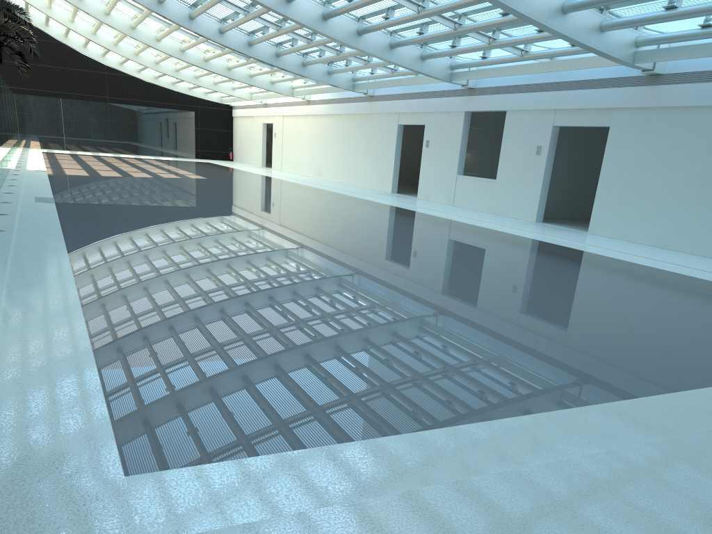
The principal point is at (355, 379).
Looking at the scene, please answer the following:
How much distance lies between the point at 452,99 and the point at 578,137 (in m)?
3.90

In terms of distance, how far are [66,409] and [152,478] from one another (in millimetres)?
922

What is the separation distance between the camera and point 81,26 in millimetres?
27292

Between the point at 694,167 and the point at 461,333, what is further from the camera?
the point at 694,167

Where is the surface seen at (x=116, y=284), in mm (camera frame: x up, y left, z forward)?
(944, 2378, 6018)

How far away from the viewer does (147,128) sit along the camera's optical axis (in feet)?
114

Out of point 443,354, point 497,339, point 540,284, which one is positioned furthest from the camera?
point 540,284

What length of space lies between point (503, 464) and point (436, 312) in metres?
3.12

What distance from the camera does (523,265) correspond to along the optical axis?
9056 millimetres

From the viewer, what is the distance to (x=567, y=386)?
14.0 ft

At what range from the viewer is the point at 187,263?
23.9ft

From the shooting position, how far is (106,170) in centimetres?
2201

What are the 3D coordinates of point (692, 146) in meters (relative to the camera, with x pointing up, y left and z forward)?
(4.40, -6.36, 11.44)

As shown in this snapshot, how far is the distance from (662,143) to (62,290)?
453 inches

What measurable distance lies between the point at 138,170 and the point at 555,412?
23.0 metres

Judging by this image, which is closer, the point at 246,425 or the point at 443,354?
the point at 246,425

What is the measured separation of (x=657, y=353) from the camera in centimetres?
522

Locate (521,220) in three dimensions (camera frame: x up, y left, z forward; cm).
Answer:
(406, -423, 1546)

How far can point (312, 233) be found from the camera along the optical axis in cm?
1051

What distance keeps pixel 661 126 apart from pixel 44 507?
43.3 feet

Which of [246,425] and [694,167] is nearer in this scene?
[246,425]

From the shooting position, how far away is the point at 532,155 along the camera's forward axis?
1517cm

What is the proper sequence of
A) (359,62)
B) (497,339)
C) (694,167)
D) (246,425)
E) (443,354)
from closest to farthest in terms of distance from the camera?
(246,425)
(443,354)
(497,339)
(694,167)
(359,62)
